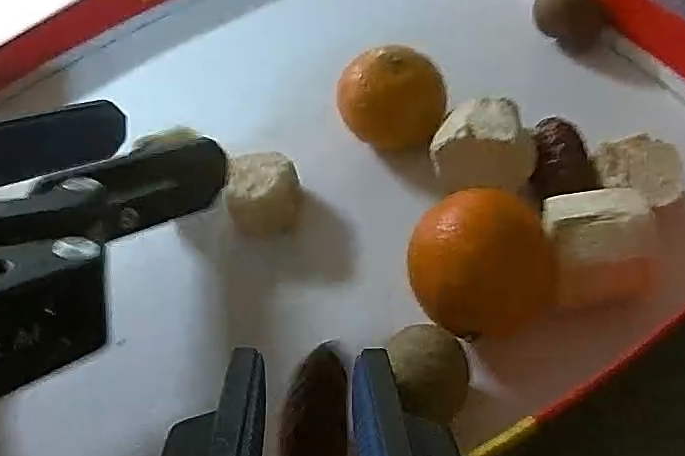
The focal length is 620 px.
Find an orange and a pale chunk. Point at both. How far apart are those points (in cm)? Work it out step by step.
Orange: pixel (480, 261), depth ≈ 12.6 cm
Pale chunk: pixel (263, 191), depth ≈ 17.1 cm
Gap in the image plane ≈ 5.1 cm
Depth gap = 17.1 - 12.6 = 4.5 cm
Straight-line distance = √(gap in the image plane² + depth gap²) = √(5.1² + 4.5²) = 6.8 cm
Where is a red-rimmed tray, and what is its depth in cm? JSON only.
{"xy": [542, 357], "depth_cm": 13.9}
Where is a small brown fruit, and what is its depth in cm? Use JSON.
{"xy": [428, 371], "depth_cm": 12.7}
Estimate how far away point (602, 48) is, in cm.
20.2
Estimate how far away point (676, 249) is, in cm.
14.8
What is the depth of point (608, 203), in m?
0.133
